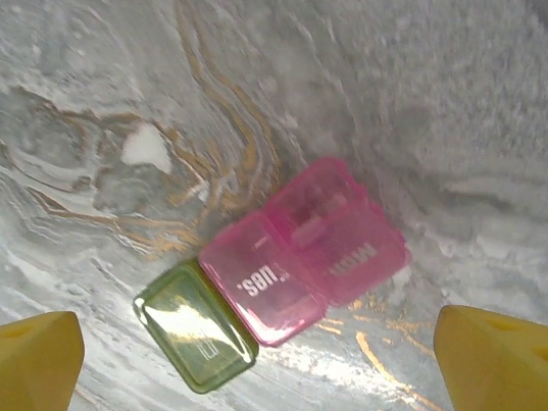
From one end to the other, the pink lid at (245, 261) is roughly 0.040 metres.
The estimated width of the pink lid at (245, 261) is 0.026 metres.
From where the picture was taken, the pink lid at (245, 261) is about 0.127 metres away.
